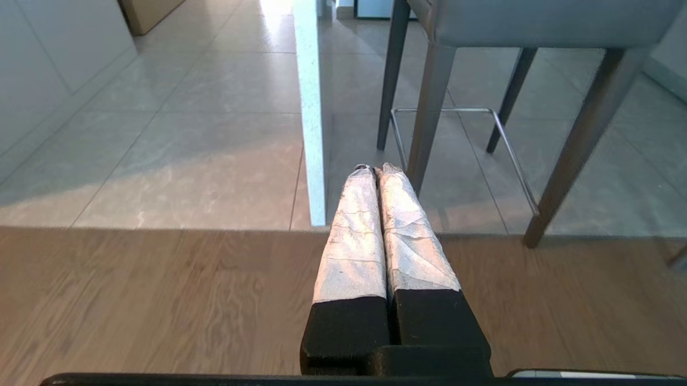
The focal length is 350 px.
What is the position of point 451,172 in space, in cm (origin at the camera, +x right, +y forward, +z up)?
(35.5, 116.2, 8.2)

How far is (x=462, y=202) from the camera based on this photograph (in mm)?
1065

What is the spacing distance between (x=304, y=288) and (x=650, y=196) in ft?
3.69

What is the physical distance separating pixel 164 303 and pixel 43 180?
2.230ft

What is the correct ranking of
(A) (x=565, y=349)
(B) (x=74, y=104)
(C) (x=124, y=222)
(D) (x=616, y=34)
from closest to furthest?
(D) (x=616, y=34)
(A) (x=565, y=349)
(C) (x=124, y=222)
(B) (x=74, y=104)

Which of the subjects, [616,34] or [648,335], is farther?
[648,335]

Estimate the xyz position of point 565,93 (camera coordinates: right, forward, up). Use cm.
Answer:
(100.6, 157.2, 47.5)

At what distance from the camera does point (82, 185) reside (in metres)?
1.08

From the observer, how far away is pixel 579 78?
1684 mm

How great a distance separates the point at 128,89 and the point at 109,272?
101.1 cm

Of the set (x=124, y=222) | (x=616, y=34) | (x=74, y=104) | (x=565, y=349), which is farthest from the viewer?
(x=74, y=104)

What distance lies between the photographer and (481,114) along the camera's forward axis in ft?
4.71

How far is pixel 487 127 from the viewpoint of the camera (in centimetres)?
136.3

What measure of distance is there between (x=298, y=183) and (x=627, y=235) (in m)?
0.98

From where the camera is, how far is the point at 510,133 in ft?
4.40

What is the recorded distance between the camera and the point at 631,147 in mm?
1273

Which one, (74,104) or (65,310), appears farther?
(74,104)

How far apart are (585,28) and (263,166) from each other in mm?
916

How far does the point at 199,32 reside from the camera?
203.1cm

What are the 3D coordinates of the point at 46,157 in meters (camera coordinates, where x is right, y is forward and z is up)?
(-1.022, 1.172, 0.133)

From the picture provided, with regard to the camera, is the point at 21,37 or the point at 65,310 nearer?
the point at 65,310

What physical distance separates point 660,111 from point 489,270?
1246mm

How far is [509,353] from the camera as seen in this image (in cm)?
74.3
